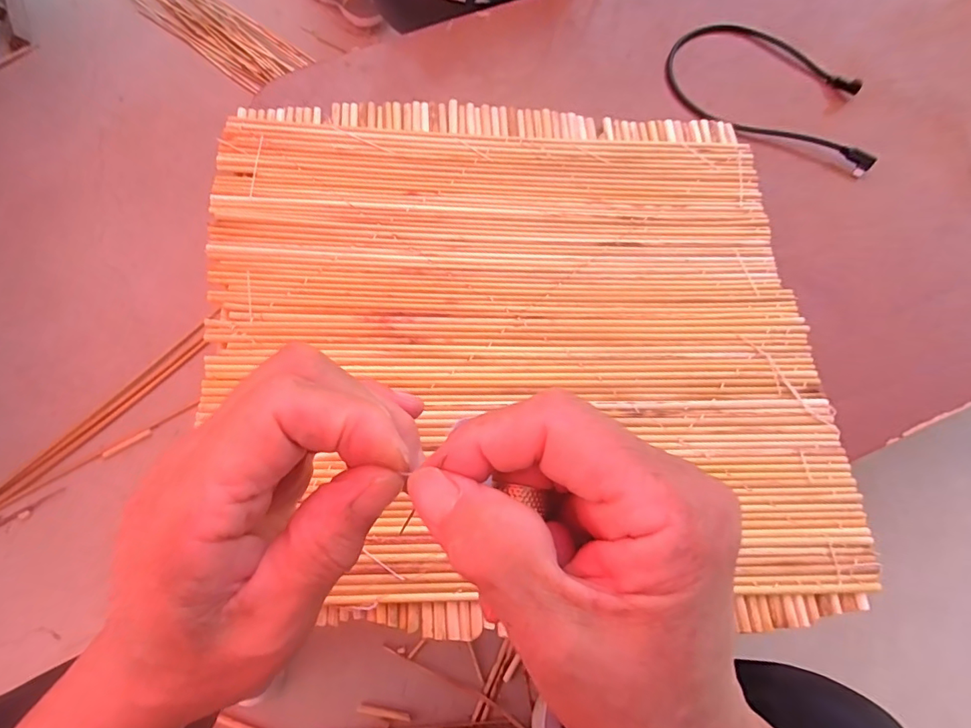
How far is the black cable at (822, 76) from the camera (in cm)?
51.3
